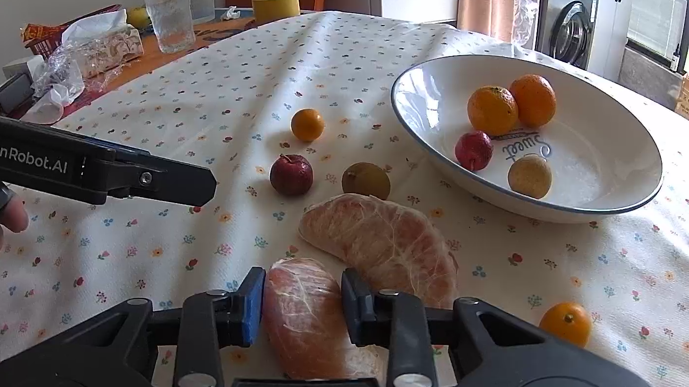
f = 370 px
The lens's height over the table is 146 mm.
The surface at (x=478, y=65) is 32 mm above the table.
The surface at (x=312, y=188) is 0 mm above the table.
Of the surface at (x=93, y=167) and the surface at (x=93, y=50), the surface at (x=93, y=50) is lower.
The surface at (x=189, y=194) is 49 mm above the table.
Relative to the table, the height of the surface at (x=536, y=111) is 26 mm.
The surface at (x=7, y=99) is 31 mm above the table.
